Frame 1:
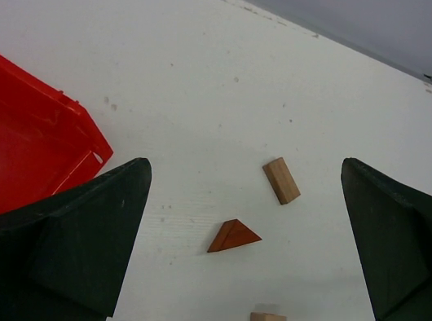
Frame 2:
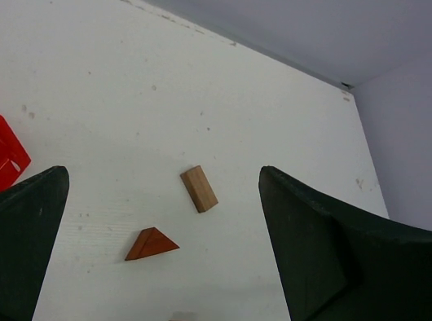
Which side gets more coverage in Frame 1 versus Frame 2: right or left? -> left
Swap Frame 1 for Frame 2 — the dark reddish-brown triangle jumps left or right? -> left
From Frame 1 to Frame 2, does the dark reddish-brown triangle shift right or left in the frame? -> left
